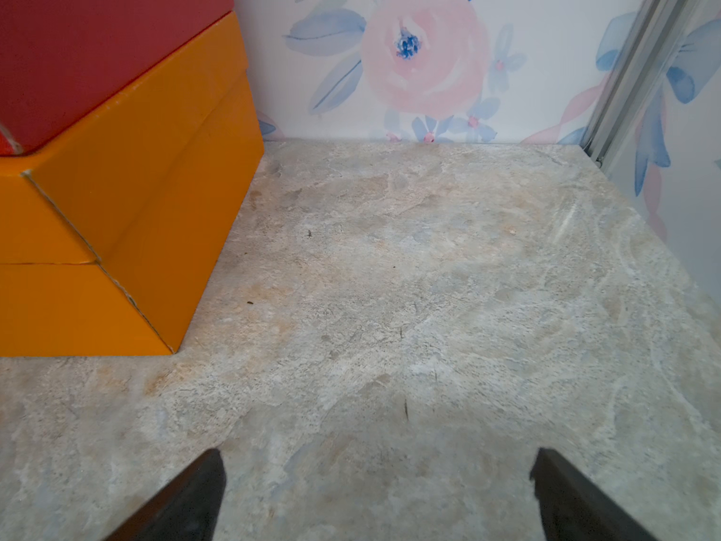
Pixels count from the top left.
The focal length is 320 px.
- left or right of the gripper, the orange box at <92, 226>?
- The side of the gripper that the orange box at <92, 226> is on is the left.
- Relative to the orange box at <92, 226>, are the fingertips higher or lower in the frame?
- The fingertips are lower in the frame.
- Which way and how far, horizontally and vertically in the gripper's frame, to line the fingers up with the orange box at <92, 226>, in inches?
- The sideways and vertical offset from the gripper's axis to the orange box at <92, 226> is 5.0 in left and 1.9 in up.
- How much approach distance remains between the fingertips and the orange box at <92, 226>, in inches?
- The orange box at <92, 226> lies ahead of the gripper tips, along the gripper axis, by 2.7 in.
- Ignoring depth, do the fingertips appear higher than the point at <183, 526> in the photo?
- Yes.
